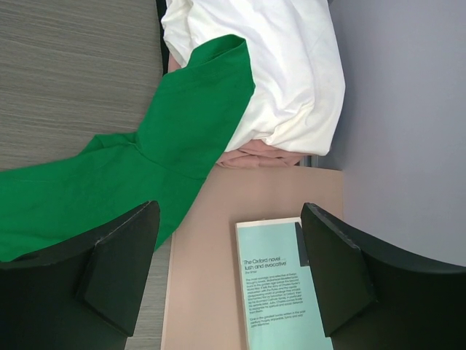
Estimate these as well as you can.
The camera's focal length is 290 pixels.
The approach-axis offset between the TCP and the teal book located at (282, 315) is 0.7 cm.
The distance from the fingertips to the green cloth located at (55, 200) is 26.6 cm.
Laterally, the teal book located at (282, 315) lies away from the gripper tips by 6.0 cm right.
